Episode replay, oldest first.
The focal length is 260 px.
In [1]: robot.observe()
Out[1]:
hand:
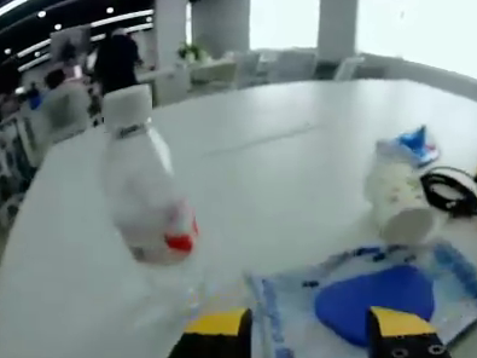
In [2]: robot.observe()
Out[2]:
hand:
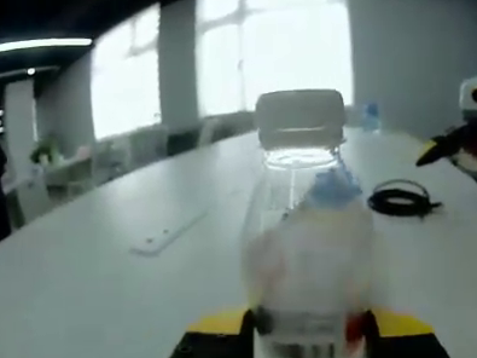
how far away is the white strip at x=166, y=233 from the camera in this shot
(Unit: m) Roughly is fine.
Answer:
0.40
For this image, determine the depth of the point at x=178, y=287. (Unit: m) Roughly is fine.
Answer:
0.26
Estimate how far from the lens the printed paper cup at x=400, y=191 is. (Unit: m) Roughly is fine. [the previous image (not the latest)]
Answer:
0.21
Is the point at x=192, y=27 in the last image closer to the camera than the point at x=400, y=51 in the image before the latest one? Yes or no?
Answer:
No.
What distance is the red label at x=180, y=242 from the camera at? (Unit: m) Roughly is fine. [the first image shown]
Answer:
0.16
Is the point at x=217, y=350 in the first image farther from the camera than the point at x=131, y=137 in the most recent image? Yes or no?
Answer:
No.
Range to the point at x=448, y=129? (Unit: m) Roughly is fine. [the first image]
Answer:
0.57
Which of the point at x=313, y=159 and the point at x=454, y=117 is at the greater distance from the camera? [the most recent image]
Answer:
point at x=454, y=117
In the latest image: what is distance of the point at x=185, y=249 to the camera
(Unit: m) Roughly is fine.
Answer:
0.34
